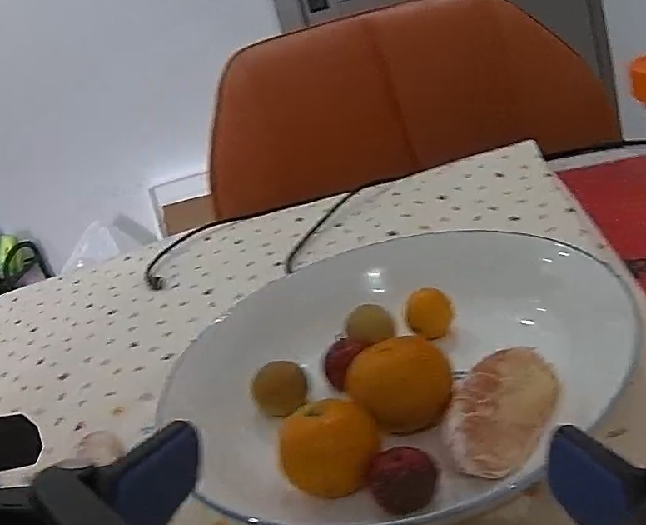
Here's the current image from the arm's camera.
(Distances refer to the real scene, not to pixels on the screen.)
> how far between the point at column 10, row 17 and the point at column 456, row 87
Looks like 161.5 cm.
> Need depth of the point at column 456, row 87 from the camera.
The depth is 71.7 cm.
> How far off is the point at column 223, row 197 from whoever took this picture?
I'd say 64.0 cm.
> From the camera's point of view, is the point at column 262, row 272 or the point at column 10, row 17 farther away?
The point at column 10, row 17 is further away.
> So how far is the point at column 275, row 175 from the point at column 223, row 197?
It comes to 6.1 cm.
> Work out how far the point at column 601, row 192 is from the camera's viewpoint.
Close to 43.8 cm.
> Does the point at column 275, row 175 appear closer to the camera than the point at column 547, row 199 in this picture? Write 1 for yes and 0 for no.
0
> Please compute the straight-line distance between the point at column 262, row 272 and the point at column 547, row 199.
Around 22.1 cm.
